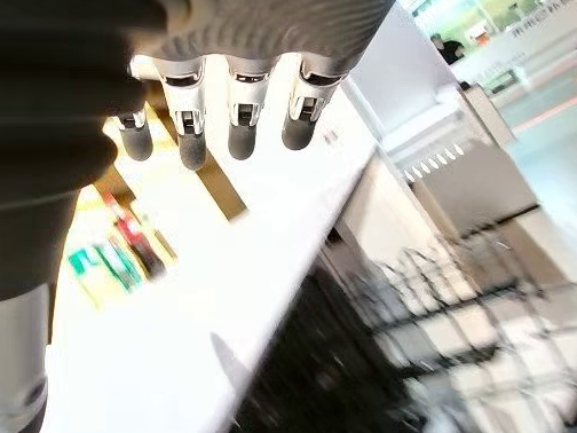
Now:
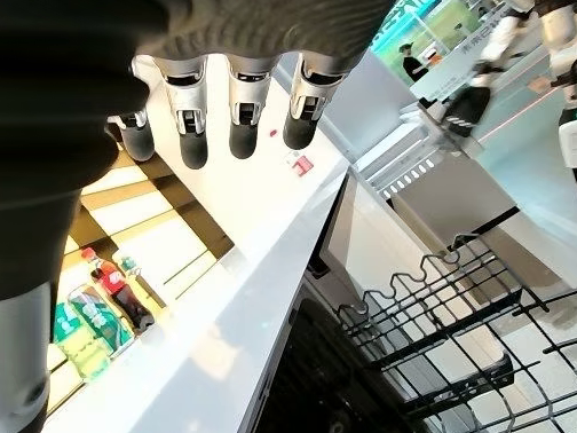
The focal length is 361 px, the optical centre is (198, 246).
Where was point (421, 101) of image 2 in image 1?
[461, 83]
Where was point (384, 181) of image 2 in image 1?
[409, 163]
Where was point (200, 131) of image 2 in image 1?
on the gripper
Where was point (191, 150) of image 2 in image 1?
on the gripper
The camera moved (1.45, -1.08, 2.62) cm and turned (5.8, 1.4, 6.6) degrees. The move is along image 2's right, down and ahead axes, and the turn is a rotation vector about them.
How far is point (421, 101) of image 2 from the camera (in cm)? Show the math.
Match in image 1: (461, 83)
Lens distortion: small
Without the rotation = (461, 83) rotated by (-5.8, -1.4, -6.6) degrees = (420, 101)
Parallax in x = 420 - 421 = -1 px, too small to triangulate
Depth: about 95.7 cm
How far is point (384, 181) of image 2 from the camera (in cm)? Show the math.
Match in image 1: (409, 163)
Lens distortion: small
Without the rotation = (409, 163) rotated by (-5.8, -1.4, -6.6) degrees = (385, 179)
Parallax in y = 179 - 181 = -2 px, too small to triangulate
Depth: about 109.6 cm
